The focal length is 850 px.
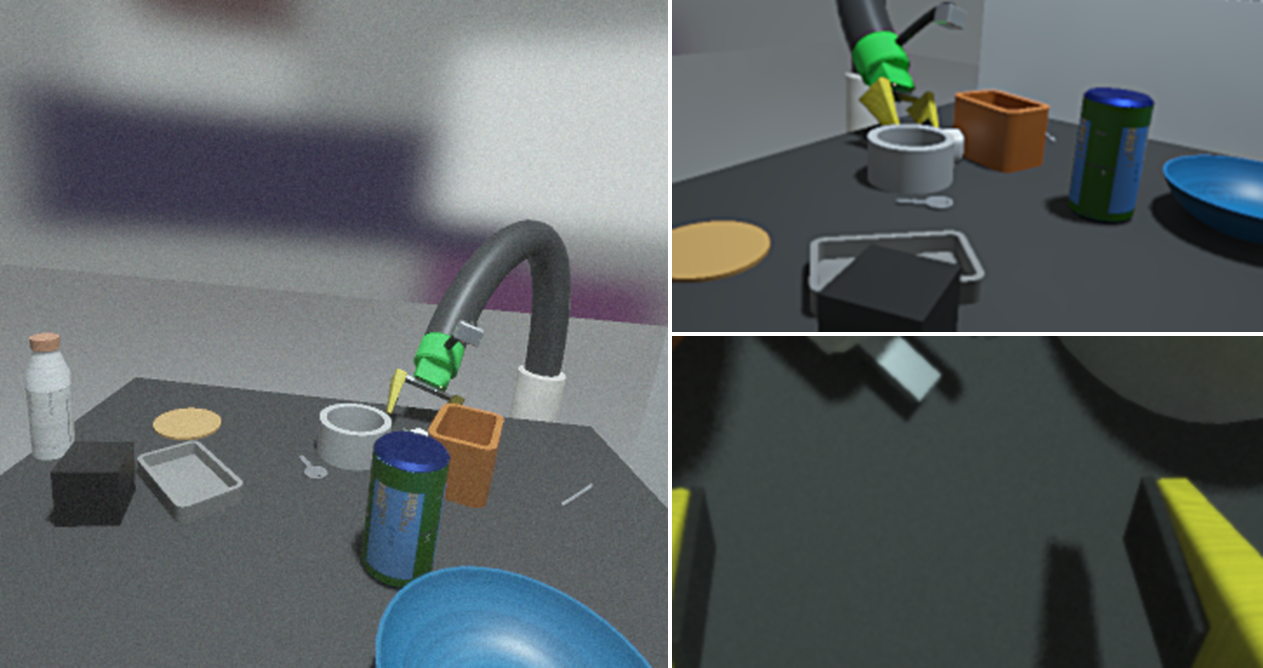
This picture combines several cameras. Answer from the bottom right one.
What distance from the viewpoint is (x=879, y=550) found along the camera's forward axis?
0.158 m

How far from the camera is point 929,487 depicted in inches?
6.40

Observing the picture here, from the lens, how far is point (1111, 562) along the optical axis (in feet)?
0.586

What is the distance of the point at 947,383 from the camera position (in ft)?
0.539

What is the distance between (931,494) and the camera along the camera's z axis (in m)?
0.163

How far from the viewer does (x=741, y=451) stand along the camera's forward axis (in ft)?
0.485

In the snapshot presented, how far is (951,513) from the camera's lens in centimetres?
16.4

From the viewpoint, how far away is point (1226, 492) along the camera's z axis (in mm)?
190
